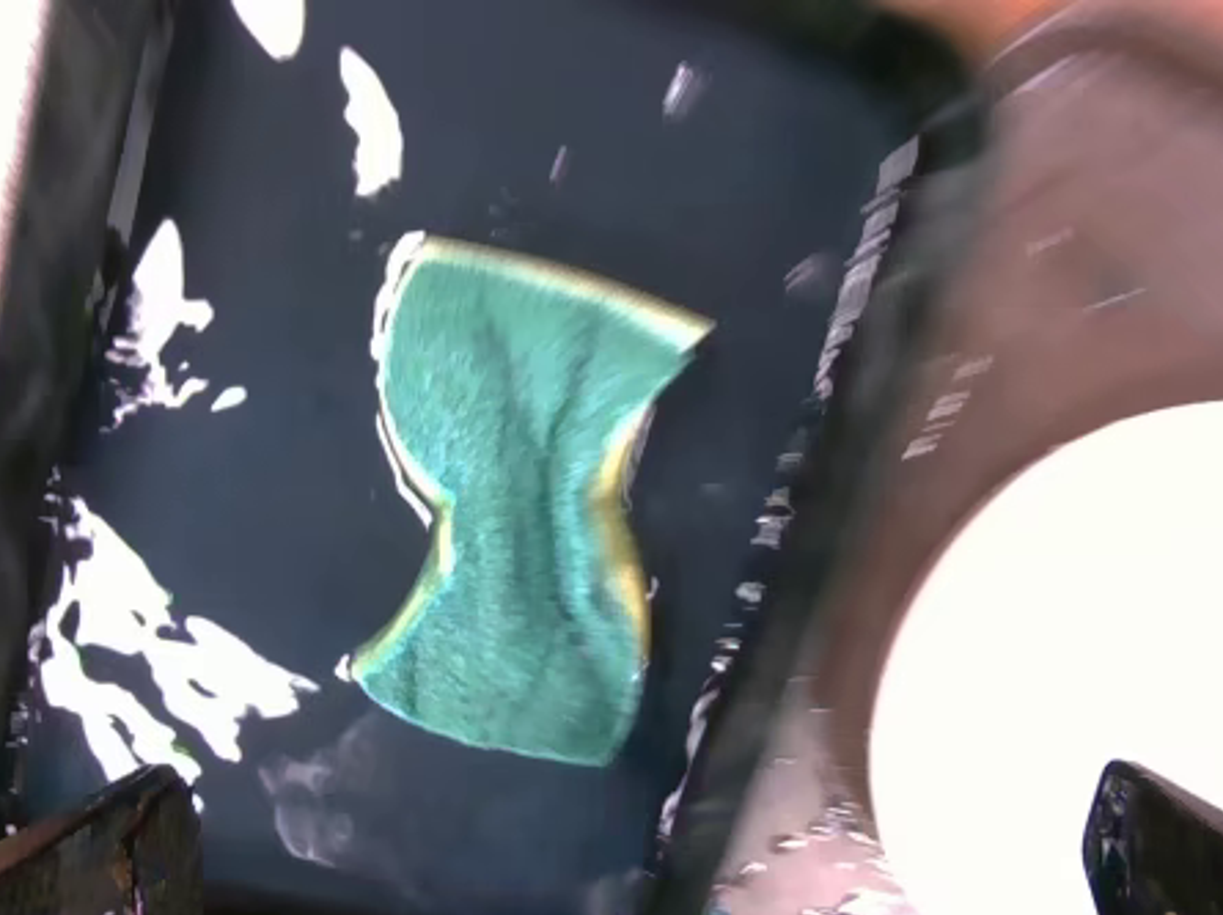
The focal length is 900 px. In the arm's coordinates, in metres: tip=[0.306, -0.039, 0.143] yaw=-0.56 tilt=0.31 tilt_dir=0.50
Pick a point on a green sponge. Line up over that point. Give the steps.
Green sponge: pixel (529, 355)
Going straight down, the gripper lands at: (563, 549)
Error right in the picture ≈ -0.008 m
Error up in the picture ≈ 0.045 m
Picture right, in the arm's axes = (cos(yaw), sin(yaw)) = (cos(-0.56), sin(-0.56)) = (0.847, -0.531)
Picture up, in the arm's axes = (-sin(yaw), cos(yaw)) = (0.531, 0.847)
Move = error right * picture right + error up * picture up = -0.008 * (0.847, -0.531) + 0.045 * (0.531, 0.847) = (0.017, 0.042) m
Target = tip + move = (0.306, -0.039) + (0.017, 0.042) = (0.323, 0.003) m
Length of the move = sqrt(0.017^2 + 0.042^2) = 0.045 m
Lined up before moving (within 0.02 m)? 0.045 >= 0.02, so no
